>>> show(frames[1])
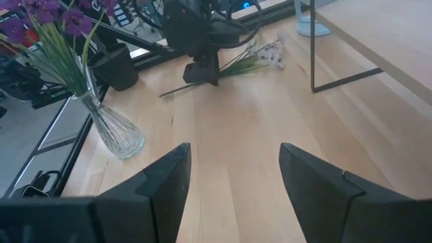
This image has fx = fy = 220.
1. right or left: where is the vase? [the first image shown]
Left.
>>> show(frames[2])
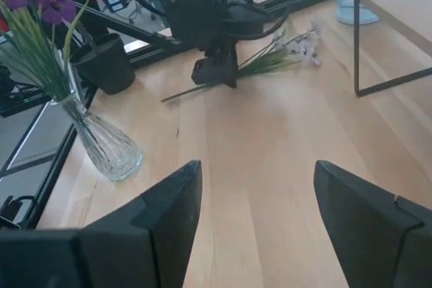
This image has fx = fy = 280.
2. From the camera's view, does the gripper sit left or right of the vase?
Right.
